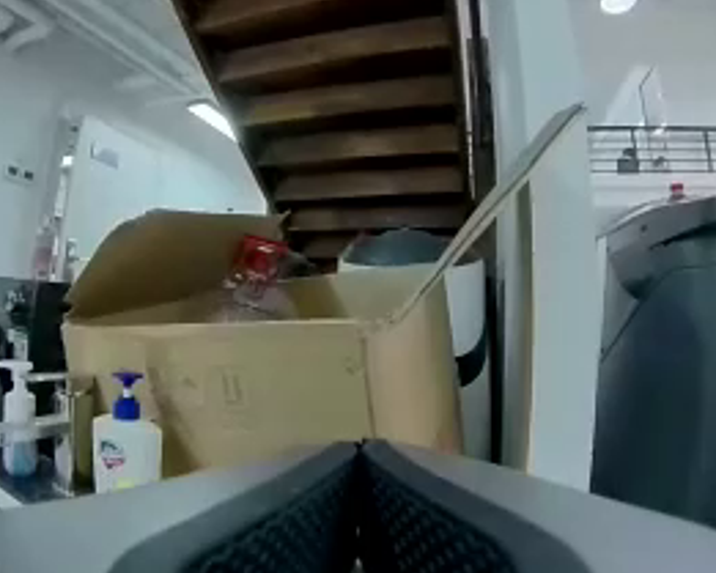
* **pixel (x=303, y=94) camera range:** 1.96 m
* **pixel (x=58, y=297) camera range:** 1.00 m
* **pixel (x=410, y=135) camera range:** 2.02 m
